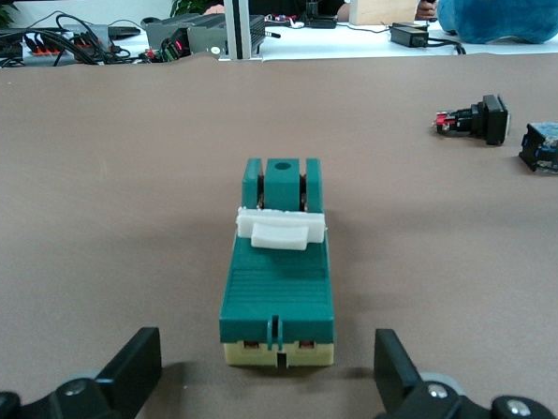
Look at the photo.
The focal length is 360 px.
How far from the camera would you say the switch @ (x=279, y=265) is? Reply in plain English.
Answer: Depth: 15.6 cm.
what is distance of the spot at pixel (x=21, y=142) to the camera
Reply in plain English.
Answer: Its depth is about 36.5 cm.
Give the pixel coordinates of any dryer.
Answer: I'd need a view that shows the dryer, and this one doesn't.
